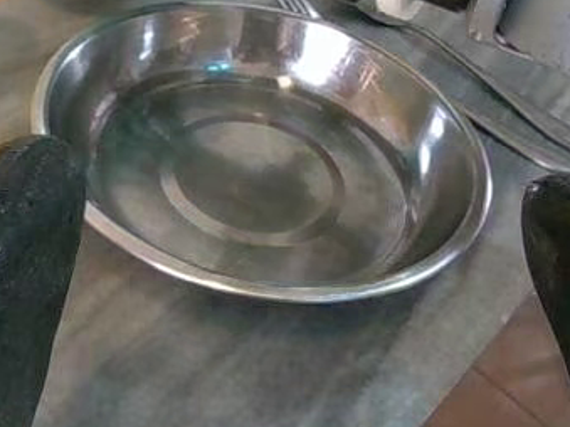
Tell me how far into the scene pixel x=392, y=46 sits, measured from the camera.
Around 35.2 cm.
quick q: pixel x=535, y=9 farther from cam than pixel x=300, y=89?
No.
What is the Euclidean distance between pixel x=532, y=217 and pixel x=51, y=5?
Around 27.1 cm.
If I drew a straight line from pixel x=441, y=78 to pixel x=300, y=89, how long would it be?
Around 9.1 cm.
How long would a straight line from pixel x=296, y=168 to pixel x=535, y=9 be?
Around 10.1 cm.
Between pixel x=532, y=217 and pixel x=296, y=168, what's closest to the camera?
Pixel x=532, y=217.
How much distance separates the camera from pixel x=51, y=5?
Around 30.7 cm.
What is the distance between the camera and pixel x=441, y=78?
Around 33.9 cm.
